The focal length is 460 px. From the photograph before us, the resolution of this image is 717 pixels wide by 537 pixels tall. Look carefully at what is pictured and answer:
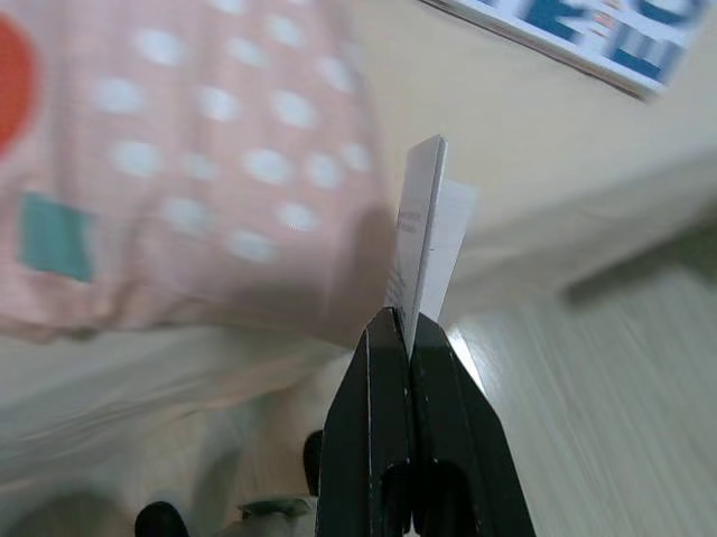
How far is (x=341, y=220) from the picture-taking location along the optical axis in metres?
0.188

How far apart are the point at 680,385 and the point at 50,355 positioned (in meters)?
0.868

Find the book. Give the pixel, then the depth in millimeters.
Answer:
(583, 33), 314 millimeters

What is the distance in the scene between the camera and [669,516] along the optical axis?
0.681 metres

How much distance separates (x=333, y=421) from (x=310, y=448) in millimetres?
650

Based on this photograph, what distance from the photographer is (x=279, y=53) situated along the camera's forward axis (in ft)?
0.595

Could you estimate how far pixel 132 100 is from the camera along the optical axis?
0.161m

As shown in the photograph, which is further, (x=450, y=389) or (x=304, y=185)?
(x=304, y=185)

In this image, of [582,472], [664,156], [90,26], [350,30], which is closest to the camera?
[90,26]

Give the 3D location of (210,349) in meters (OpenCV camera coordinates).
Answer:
(-0.096, 0.058, 0.292)

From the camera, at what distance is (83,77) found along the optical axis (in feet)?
0.518

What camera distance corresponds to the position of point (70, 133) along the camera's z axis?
15.8 cm

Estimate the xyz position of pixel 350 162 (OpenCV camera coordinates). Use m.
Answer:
(-0.003, -0.042, 0.192)

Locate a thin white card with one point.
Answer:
[425,225]

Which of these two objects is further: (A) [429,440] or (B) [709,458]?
(B) [709,458]

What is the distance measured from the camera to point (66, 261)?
0.169m

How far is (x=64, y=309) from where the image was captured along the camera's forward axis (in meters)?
0.184

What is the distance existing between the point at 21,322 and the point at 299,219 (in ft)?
0.425

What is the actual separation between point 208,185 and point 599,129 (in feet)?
0.921
